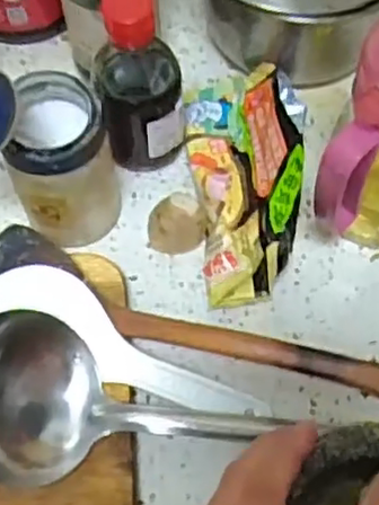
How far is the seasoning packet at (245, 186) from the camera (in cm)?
51.4
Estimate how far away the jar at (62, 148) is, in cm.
47.1
